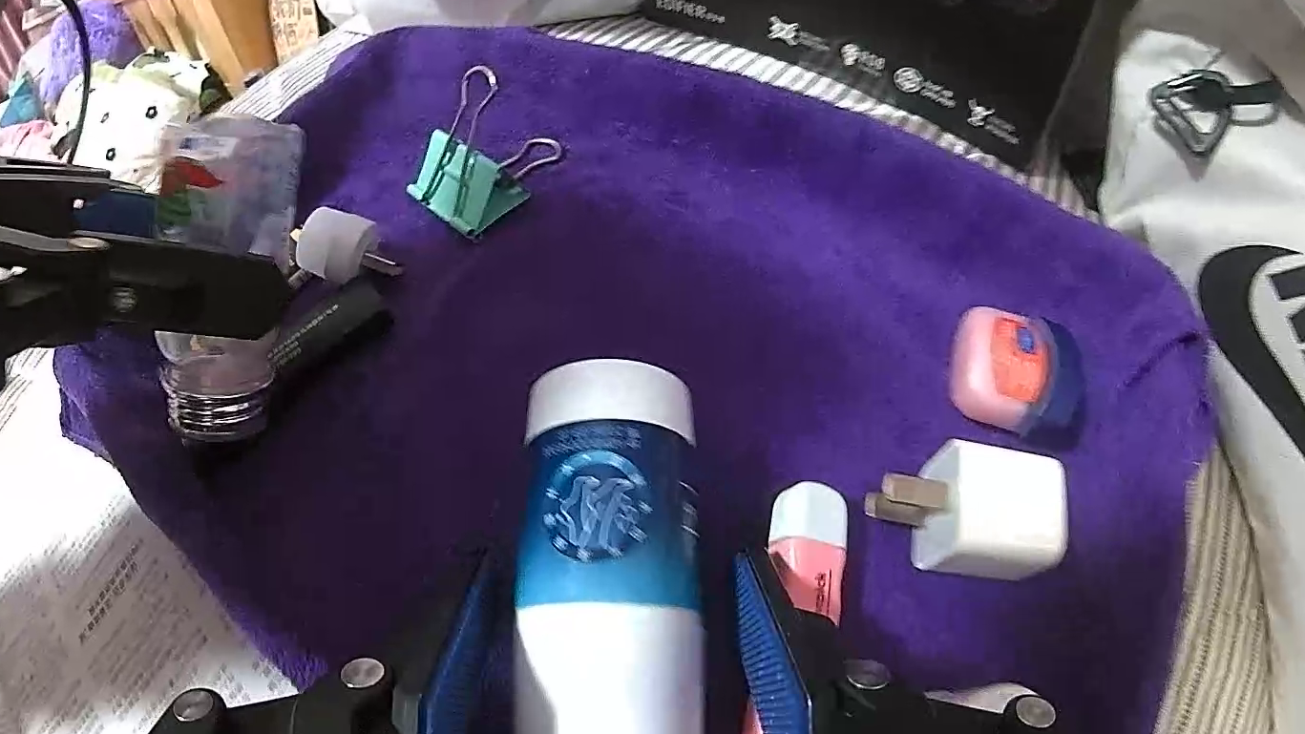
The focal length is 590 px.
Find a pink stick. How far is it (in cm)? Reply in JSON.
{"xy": [811, 571], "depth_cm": 11.5}
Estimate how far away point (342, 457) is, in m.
0.149
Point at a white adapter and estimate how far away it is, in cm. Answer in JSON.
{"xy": [336, 245], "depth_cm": 16.3}
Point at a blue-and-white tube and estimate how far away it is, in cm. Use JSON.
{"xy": [610, 565], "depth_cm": 9.6}
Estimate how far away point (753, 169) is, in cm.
18.0
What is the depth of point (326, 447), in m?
0.151
